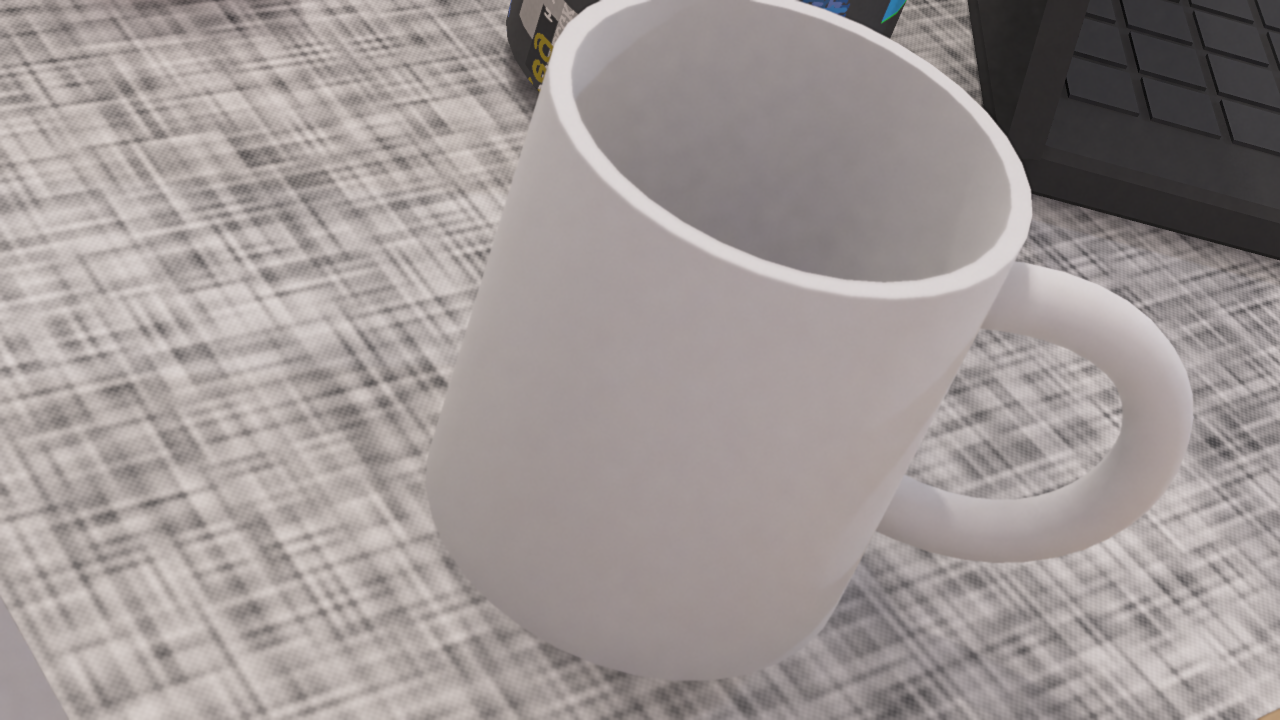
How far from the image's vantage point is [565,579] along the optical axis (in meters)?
0.303

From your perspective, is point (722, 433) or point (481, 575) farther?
point (481, 575)

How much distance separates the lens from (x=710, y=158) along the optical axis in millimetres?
331

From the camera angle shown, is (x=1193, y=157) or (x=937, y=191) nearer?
(x=937, y=191)

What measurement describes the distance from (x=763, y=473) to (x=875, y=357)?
0.023m

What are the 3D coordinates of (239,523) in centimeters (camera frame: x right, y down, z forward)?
(-5.9, 2.4, 31.1)

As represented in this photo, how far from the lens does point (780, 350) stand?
270mm

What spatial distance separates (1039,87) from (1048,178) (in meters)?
0.022

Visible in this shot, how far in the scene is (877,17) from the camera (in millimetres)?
393

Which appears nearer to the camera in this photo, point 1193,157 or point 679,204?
point 679,204

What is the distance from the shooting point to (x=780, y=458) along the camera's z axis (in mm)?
283

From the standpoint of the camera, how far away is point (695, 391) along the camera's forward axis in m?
0.276

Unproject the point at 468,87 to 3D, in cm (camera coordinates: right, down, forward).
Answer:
(-3.3, -5.3, 41.1)

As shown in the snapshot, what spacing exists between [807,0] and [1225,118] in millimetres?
130

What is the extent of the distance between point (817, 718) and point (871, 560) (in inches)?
1.47

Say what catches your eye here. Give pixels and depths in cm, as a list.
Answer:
- mug (730, 386): 27.5 cm

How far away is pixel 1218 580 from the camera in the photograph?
365 millimetres

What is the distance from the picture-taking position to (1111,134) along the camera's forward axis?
44.5 cm
